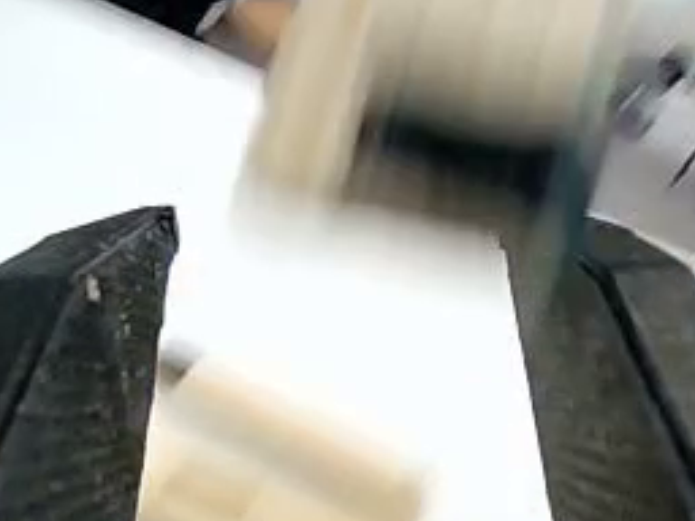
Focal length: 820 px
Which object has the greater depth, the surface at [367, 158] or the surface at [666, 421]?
That would be the surface at [367, 158].
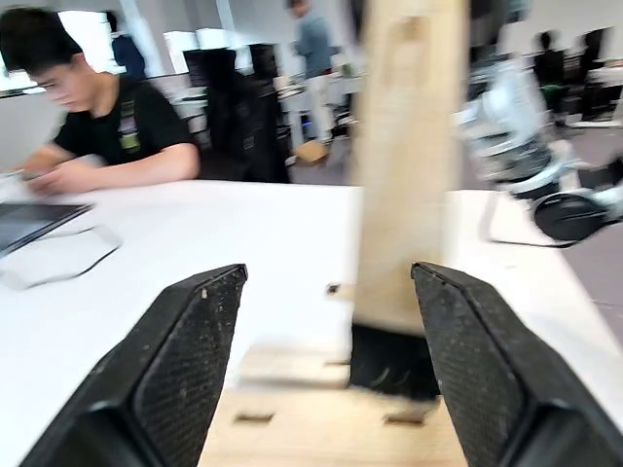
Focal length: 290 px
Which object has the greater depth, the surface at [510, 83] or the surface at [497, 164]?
That would be the surface at [497, 164].
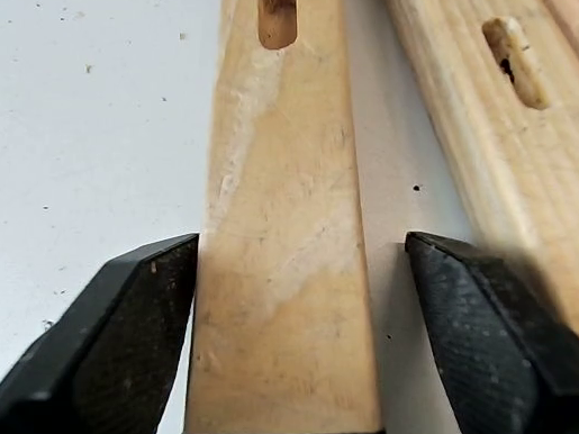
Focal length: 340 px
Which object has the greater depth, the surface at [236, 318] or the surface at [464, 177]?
That would be the surface at [464, 177].
